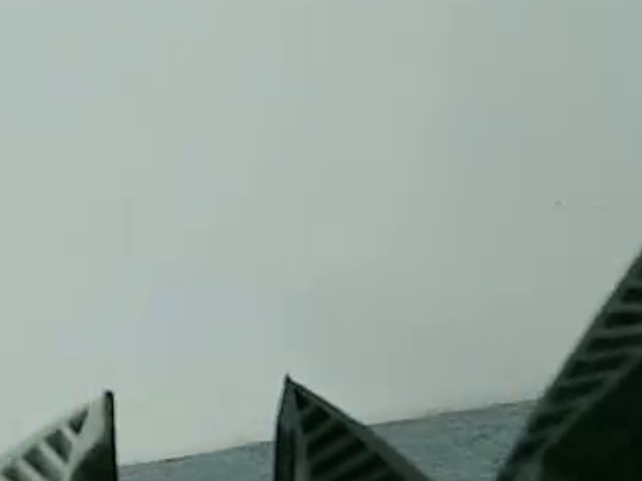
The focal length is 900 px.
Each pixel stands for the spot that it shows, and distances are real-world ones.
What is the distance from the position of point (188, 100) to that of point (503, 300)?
23.5 centimetres

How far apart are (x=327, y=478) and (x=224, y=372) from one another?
0.45 m

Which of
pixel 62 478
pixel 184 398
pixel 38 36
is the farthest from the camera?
pixel 184 398

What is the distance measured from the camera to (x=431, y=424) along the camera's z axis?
545 mm

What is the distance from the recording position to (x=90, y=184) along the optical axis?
487 mm

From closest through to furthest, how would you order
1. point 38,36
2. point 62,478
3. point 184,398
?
point 62,478, point 38,36, point 184,398

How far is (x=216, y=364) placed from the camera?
546mm

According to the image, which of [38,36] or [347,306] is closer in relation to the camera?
[38,36]

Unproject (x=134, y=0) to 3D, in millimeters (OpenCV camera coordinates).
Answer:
(-95, -123, 458)

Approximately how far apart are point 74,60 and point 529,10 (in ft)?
0.81

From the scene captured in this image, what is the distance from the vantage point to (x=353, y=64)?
19.62 inches

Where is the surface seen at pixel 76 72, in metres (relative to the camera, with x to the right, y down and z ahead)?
(-0.128, -0.088, 0.464)

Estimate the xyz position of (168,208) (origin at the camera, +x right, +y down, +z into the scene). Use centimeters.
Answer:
(-8.6, -1.8, 50.3)

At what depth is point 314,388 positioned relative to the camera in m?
0.57

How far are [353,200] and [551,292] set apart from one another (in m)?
0.14

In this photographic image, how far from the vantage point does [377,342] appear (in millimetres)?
569

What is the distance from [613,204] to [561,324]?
82 millimetres

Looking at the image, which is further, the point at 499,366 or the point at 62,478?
the point at 499,366

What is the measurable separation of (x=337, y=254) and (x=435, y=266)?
62 mm

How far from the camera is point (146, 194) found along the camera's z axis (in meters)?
0.50

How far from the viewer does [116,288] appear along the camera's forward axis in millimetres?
512

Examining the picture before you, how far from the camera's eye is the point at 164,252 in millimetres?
512

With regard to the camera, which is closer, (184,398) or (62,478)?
(62,478)
